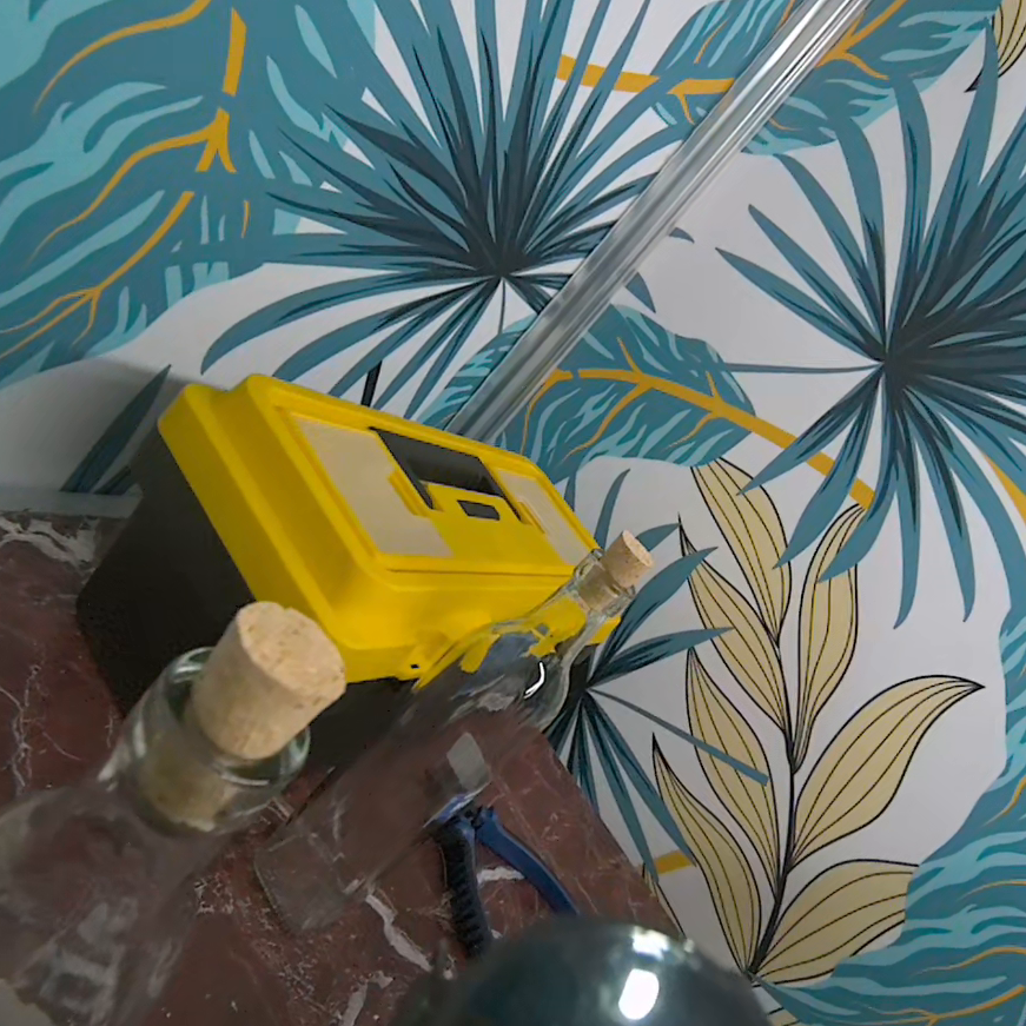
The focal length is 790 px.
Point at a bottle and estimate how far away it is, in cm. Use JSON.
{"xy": [496, 686], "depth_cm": 38.5}
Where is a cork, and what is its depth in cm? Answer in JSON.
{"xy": [267, 681], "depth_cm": 13.6}
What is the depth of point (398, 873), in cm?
52.2
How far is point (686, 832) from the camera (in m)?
0.78
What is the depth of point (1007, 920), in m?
0.66
